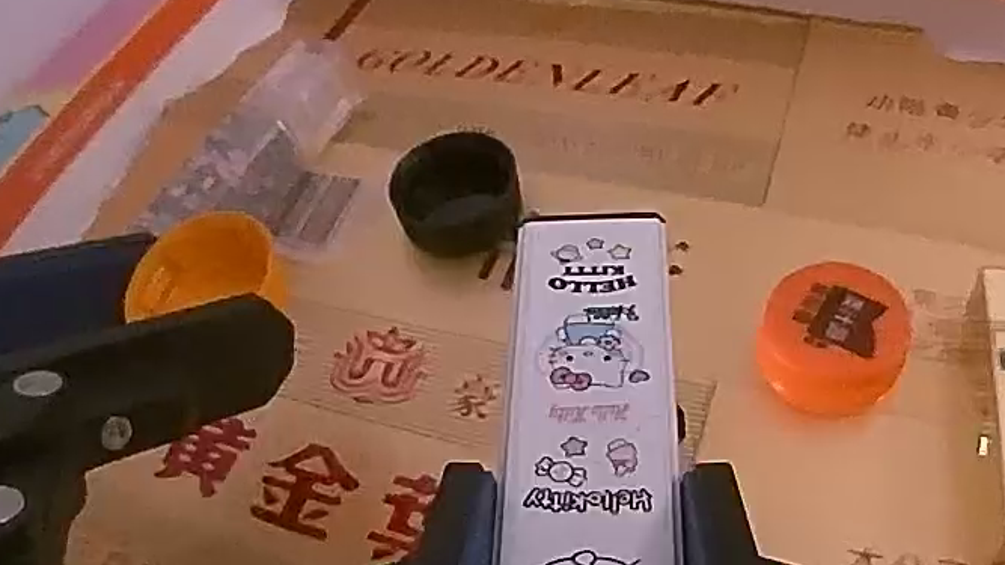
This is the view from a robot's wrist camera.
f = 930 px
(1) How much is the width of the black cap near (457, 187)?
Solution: 3.0 centimeters
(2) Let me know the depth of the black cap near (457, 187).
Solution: 22.1 centimeters
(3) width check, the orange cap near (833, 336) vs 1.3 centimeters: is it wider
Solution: yes
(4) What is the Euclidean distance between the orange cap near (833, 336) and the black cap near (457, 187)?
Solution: 9.7 centimeters
